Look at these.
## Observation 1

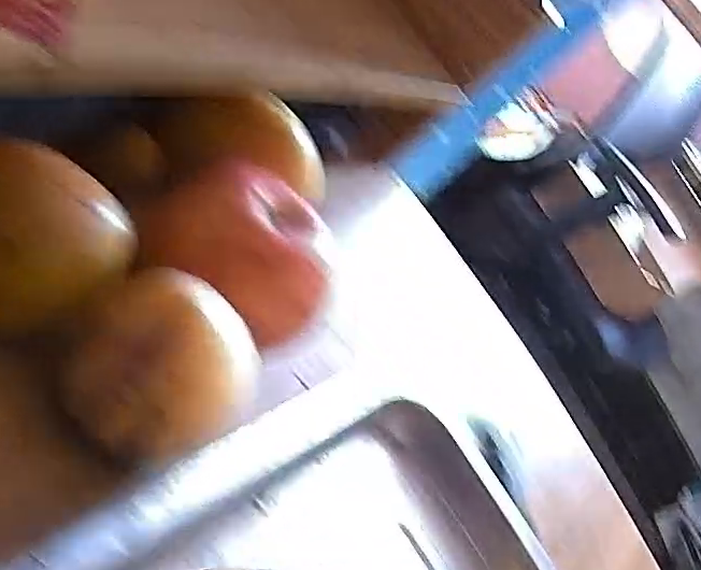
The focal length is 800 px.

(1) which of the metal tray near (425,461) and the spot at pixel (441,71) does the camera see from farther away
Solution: the spot at pixel (441,71)
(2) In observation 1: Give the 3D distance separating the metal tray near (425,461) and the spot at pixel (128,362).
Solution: 15.7 centimetres
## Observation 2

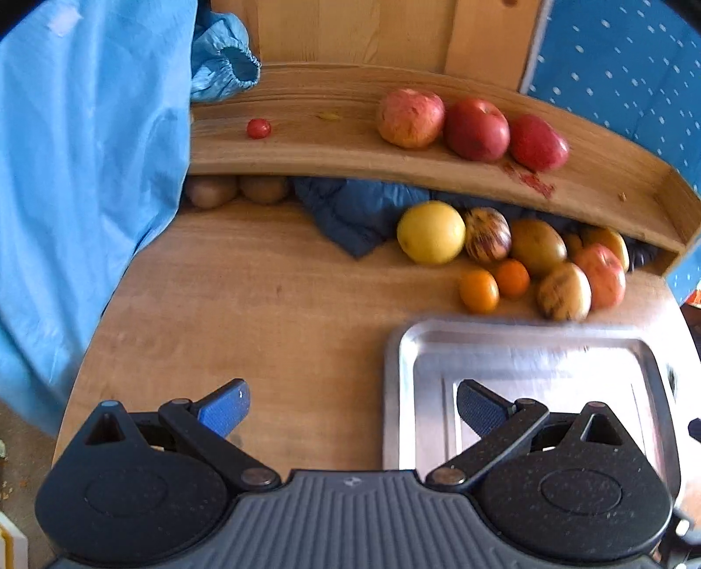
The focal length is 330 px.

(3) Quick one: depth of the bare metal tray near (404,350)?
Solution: 23.7 centimetres
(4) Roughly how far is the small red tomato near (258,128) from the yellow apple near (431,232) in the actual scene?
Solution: 20.9 centimetres
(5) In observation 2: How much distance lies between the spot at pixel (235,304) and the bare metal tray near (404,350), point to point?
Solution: 14.4 centimetres
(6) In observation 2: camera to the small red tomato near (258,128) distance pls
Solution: 29.5 centimetres
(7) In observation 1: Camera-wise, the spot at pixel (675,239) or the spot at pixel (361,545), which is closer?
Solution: the spot at pixel (361,545)
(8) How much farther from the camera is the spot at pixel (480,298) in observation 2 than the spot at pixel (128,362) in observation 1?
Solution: 7.0 centimetres
